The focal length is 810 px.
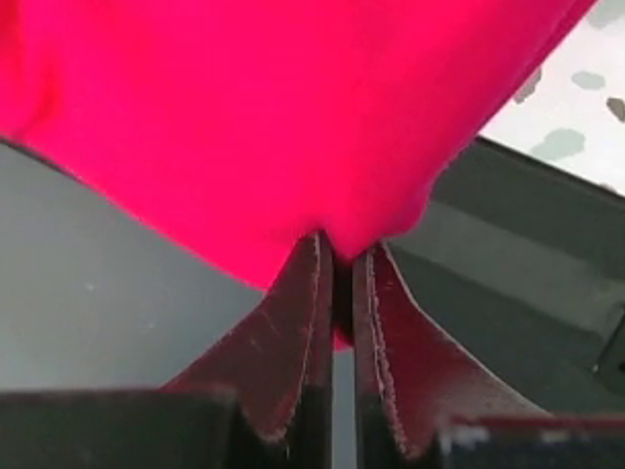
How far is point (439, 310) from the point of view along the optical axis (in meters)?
0.36

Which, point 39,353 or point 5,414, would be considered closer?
point 5,414

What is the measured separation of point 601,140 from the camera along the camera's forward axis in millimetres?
292

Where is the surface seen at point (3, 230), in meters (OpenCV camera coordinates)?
(-0.175, -0.003, 0.467)

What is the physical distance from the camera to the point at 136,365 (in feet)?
1.56

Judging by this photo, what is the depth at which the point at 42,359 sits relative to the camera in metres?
0.51

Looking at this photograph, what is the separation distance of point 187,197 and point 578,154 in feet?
0.61

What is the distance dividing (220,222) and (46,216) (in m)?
0.31

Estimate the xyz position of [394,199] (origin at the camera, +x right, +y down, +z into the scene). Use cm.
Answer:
(1.5, -0.6, 14.6)

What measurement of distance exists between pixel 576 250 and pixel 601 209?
2.1 centimetres

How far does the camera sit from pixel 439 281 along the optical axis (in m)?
0.35

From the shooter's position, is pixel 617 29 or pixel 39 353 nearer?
pixel 617 29

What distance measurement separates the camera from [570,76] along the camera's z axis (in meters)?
0.28

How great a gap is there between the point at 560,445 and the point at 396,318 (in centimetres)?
6.9

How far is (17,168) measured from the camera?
43.4 centimetres

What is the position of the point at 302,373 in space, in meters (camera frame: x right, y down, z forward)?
(-0.001, 0.014, 0.086)

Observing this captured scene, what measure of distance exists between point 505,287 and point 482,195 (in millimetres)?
44

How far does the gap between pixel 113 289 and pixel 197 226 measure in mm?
302

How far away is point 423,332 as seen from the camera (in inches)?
3.85

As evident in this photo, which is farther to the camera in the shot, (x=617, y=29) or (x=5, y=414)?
(x=617, y=29)

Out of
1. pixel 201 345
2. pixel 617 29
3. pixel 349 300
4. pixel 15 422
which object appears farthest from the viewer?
pixel 201 345

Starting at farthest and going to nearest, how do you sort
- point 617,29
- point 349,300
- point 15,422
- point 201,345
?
point 201,345, point 617,29, point 349,300, point 15,422

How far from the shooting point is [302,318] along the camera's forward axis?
0.337 feet
